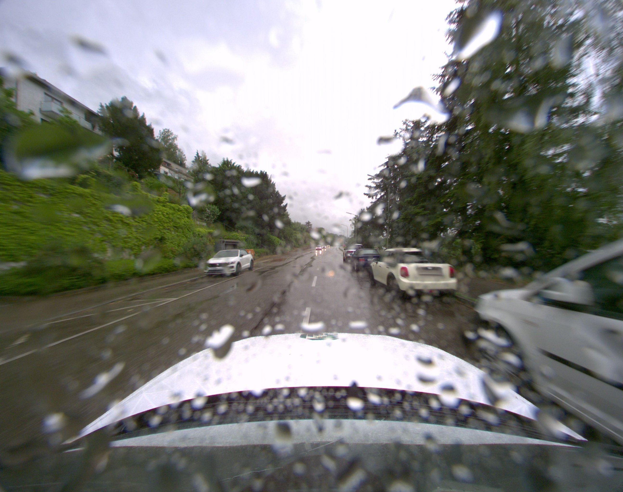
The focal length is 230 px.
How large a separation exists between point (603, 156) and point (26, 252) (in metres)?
17.4

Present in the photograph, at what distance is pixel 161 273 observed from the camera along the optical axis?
1267 centimetres

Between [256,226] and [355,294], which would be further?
[256,226]

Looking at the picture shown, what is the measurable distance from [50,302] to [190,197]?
104ft

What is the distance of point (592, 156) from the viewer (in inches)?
232

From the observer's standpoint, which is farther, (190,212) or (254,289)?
(190,212)

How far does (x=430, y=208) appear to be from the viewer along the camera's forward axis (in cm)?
1223

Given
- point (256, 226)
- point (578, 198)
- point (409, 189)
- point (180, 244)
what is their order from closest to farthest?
1. point (578, 198)
2. point (180, 244)
3. point (409, 189)
4. point (256, 226)

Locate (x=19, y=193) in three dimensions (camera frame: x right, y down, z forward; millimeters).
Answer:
(-10348, -1743, 8128)

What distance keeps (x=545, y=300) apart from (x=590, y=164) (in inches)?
275

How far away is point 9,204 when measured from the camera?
789 cm

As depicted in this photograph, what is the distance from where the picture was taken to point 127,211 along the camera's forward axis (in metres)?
12.6

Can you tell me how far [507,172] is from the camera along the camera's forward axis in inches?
336

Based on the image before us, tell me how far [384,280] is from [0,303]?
11.3 meters

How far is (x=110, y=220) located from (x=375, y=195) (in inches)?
1029

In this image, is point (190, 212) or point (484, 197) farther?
point (190, 212)

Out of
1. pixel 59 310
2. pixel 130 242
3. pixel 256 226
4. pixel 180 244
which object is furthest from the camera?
pixel 256 226

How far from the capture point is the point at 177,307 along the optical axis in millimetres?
5937

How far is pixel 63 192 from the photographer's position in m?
9.48

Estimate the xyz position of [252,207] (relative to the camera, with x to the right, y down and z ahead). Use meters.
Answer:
(-9.69, -5.66, 35.75)

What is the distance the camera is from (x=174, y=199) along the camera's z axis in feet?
57.3

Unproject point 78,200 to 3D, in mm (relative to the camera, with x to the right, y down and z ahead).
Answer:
(-10308, -1887, 10112)

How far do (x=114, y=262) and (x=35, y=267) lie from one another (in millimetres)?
3363
